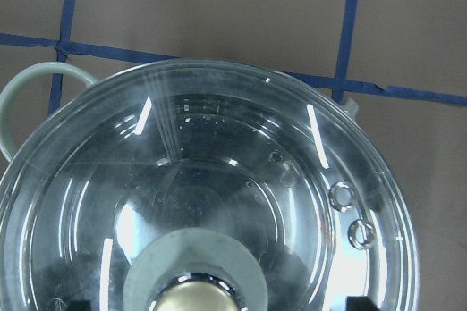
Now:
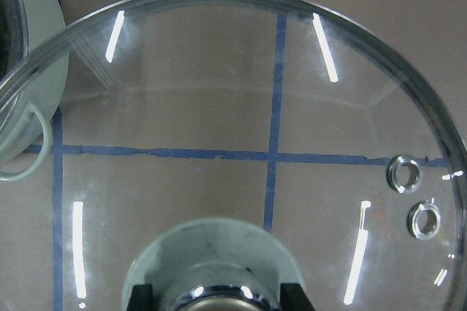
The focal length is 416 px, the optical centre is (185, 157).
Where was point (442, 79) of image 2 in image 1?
out of view
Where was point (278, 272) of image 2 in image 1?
moved
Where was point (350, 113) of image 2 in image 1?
out of view
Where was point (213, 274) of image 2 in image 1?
moved
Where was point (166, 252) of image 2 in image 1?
moved
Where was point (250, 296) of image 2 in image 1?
moved
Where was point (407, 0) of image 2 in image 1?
out of view
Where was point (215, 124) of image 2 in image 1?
out of view
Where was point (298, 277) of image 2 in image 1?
moved
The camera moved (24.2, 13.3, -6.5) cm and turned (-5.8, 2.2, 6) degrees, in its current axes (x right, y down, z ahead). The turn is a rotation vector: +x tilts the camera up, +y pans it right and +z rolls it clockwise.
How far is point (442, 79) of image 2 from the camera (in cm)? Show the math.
Same point in image 1: out of view, so can't triangulate
Estimated depth ≈ 45.8 cm
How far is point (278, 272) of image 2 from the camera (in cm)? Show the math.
Same point in image 1: it moved, so can't triangulate
Estimated depth ≈ 15.4 cm
